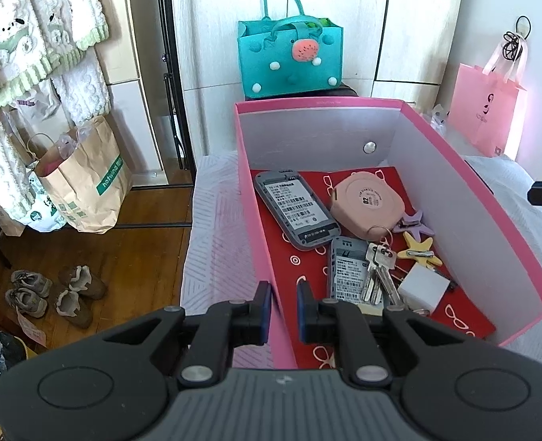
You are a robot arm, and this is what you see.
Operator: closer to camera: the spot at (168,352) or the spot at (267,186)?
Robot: The spot at (168,352) is closer to the camera.
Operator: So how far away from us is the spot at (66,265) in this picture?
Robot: About 1.05 m.
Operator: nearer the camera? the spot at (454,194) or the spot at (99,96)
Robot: The closer one is the spot at (454,194).
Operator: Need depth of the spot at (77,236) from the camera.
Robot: I'd say 1.16 m.
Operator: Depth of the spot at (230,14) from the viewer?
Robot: The camera is 0.75 m from the spot at (230,14).
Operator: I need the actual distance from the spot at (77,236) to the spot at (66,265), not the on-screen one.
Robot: 0.16 m or so.
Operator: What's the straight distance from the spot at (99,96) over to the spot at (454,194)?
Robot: The distance is about 1.10 m.
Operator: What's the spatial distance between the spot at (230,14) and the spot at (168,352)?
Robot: Around 0.96 m, point to point.
